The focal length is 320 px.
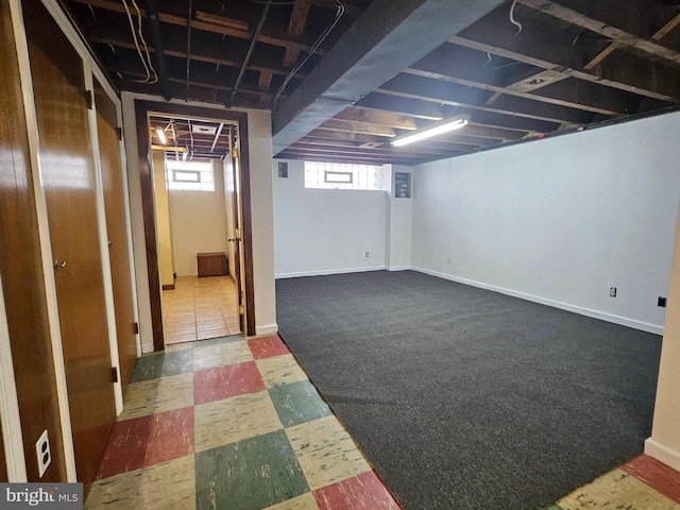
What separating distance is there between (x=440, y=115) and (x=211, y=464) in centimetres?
371

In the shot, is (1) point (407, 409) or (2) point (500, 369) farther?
(2) point (500, 369)

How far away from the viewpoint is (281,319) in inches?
155

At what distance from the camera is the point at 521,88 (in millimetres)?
2715

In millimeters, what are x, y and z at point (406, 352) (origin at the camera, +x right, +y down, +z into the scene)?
(635, 930, 3045)

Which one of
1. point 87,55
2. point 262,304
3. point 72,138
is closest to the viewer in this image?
point 72,138

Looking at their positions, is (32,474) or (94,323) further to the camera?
(94,323)

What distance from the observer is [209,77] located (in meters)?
2.57

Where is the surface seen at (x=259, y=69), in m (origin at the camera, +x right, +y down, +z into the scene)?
(-0.59, -1.37, 2.35)

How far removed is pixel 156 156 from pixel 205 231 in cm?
177

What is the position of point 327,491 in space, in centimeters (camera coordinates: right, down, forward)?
(-6, 113, 152)

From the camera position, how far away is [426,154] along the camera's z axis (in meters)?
5.86

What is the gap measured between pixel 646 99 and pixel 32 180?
5.06 m

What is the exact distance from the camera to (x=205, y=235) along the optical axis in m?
6.81

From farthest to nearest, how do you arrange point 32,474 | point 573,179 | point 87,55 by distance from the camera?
1. point 573,179
2. point 87,55
3. point 32,474

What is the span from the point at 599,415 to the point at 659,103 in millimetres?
3272

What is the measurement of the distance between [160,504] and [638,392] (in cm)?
314

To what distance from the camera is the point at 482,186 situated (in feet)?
17.6

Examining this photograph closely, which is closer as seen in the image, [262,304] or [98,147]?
[98,147]

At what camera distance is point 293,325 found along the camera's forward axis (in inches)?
146

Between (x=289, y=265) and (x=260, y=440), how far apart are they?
4.76 meters

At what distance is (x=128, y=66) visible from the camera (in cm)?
236

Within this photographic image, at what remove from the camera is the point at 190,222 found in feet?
21.9
